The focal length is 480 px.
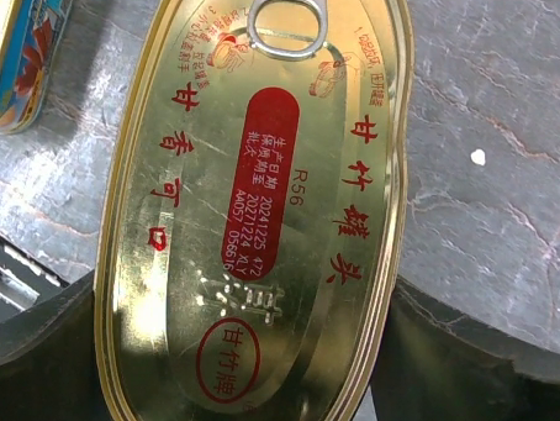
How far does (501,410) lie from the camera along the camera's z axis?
0.067 m

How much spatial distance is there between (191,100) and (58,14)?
0.306 feet

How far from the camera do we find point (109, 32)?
19.2 cm

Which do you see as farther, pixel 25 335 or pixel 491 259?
pixel 491 259

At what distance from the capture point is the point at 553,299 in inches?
9.12

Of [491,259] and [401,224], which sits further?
[491,259]

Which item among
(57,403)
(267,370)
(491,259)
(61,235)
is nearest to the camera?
(57,403)

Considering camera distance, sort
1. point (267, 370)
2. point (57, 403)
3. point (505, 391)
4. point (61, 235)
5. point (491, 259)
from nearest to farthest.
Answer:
point (505, 391) < point (57, 403) < point (267, 370) < point (61, 235) < point (491, 259)

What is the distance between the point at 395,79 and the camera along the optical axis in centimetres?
12.3

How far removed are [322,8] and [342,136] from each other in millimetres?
34

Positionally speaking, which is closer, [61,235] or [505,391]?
[505,391]

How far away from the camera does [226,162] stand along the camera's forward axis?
0.386 feet

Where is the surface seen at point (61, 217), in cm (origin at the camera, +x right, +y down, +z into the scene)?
(-9.2, 0.3, 19.5)

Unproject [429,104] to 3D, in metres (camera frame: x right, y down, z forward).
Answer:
(0.065, -0.046, 0.214)

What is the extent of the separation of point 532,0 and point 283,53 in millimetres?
152

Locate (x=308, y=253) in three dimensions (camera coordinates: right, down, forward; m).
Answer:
(0.007, 0.010, 0.115)

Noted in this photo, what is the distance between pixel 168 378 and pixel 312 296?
0.124 feet

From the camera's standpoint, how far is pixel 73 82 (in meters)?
0.191

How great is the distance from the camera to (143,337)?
0.353 ft

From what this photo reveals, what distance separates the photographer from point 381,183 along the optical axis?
0.119m

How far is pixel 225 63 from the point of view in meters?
0.122

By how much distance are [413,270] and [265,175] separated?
0.126 metres

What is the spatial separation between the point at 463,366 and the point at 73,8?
0.624ft
